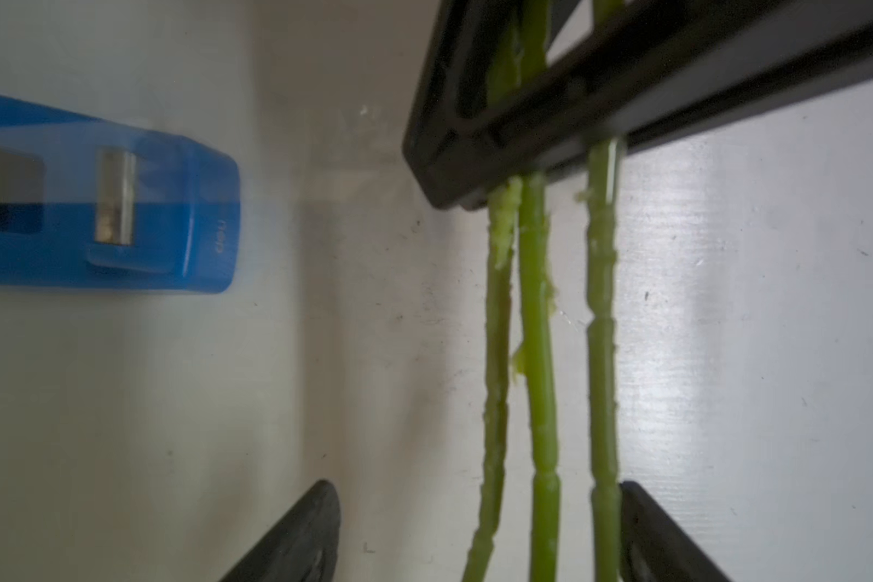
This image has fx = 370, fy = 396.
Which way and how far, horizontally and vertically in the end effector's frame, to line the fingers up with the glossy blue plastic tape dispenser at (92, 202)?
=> It's 0.114 m to the left and 0.063 m up.
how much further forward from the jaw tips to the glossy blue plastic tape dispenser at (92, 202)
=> 0.045 m in the pointing direction.
